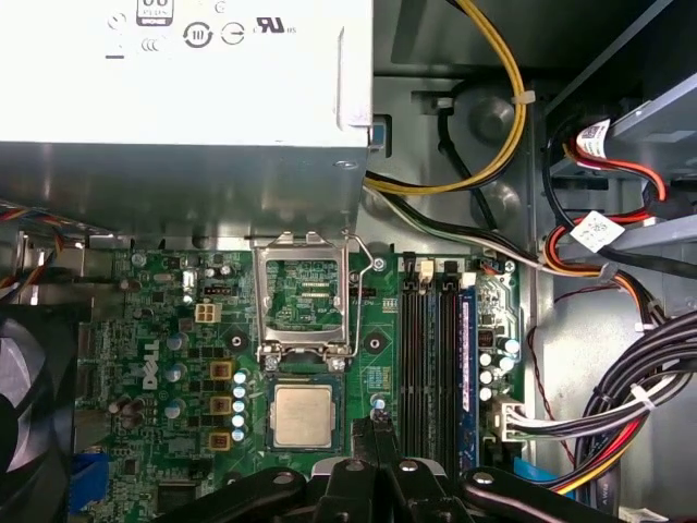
**Question:** If the goal is to get the fan nearer the photo's vertical midline, should I tap its right or left side?
Options: left | right
**Answer:** left

**Question:** From the viewpoint of someone looking back toward the camera, is the green board @ 163,326 on their right or left?
Options: right | left
**Answer:** right

